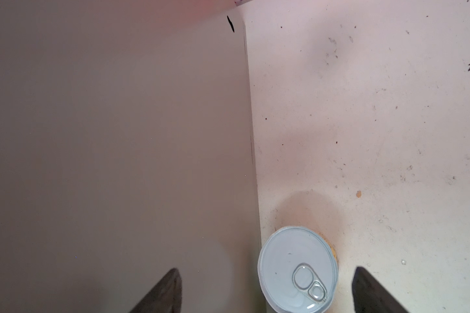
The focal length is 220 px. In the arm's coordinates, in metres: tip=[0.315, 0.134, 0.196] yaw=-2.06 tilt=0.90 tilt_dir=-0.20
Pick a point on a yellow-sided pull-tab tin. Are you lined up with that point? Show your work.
Yellow-sided pull-tab tin: at (296, 273)
Spot straight below the gripper: (305, 262)
Offset right in the image ≈ -0.010 m
Offset up in the image ≈ -0.009 m
Image right, in the arm's axes = (cos(yaw), sin(yaw)) = (cos(-2.06), sin(-2.06)) = (-0.470, -0.883)
Image up, in the arm's axes = (-sin(yaw), cos(yaw)) = (0.883, -0.470)
Move = offset right × image right + offset up × image up = -0.010 × (-0.470, -0.883) + (-0.009) × (0.883, -0.470) = (-0.003, 0.013) m
Goal = tip + move = (0.315, 0.134) + (-0.003, 0.013) = (0.312, 0.147) m
Length of the move = √((-0.003)² + 0.013²) = 0.013 m
Lined up (within 0.02 m)? 0.013 < 0.02, so yes
